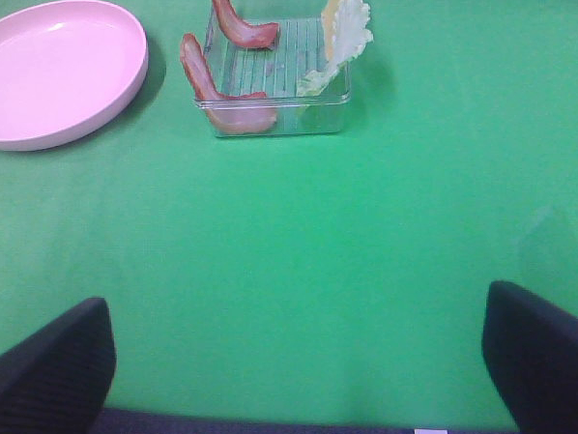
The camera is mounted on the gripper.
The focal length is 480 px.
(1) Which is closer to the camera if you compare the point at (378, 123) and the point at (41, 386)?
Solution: the point at (41, 386)
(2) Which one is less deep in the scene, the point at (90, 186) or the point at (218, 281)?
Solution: the point at (218, 281)
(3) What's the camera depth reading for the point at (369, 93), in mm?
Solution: 455 mm
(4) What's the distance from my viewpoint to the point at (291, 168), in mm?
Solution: 414 mm
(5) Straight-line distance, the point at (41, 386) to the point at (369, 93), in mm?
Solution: 412 mm
